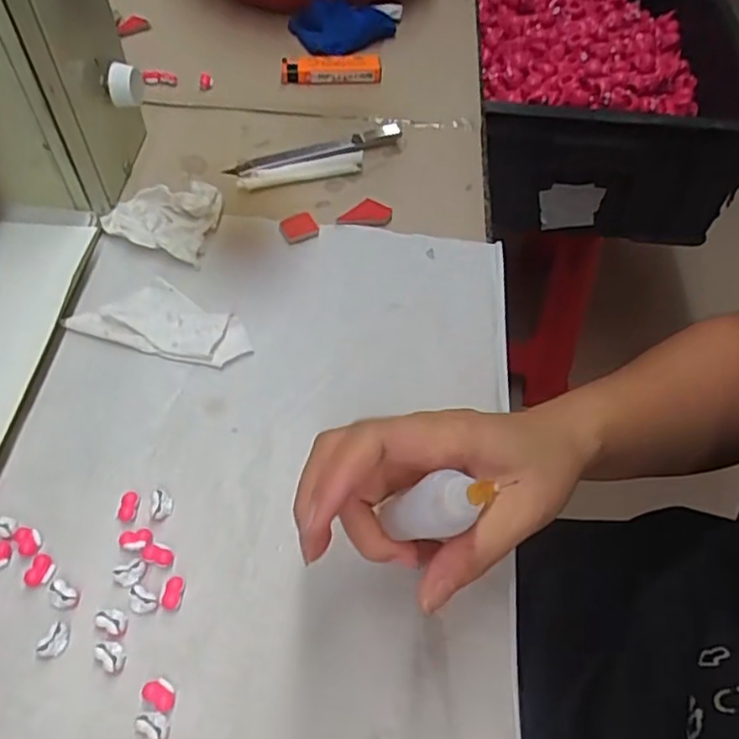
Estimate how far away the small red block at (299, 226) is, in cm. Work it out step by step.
Edge pixels: (281, 234), (316, 222)
Actual size: about 2.4 cm
Size in pixels = sqrt((316 - 281)^2 + (234 - 222)^2) = 37 px
Focal length: about 650 px
Depth = focal length * actual size / size in pixels = 650 * 2.4 / 37 = 42.2 cm
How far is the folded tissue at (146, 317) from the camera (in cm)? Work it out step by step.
Edge pixels: (63, 323), (252, 351)
Actual size: about 11.2 cm
Size in pixels = sqrt((252 - 63)^2 + (351 - 323)^2) = 191 px
Depth = focal length * actual size / size in pixels = 650 * 11.2 / 191 = 38.1 cm
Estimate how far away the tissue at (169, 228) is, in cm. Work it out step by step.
Edge pixels: (100, 218), (200, 256)
Actual size: about 7.0 cm
Size in pixels = sqrt((200 - 100)^2 + (256 - 218)^2) = 107 px
Depth = focal length * actual size / size in pixels = 650 * 7.0 / 107 = 42.5 cm
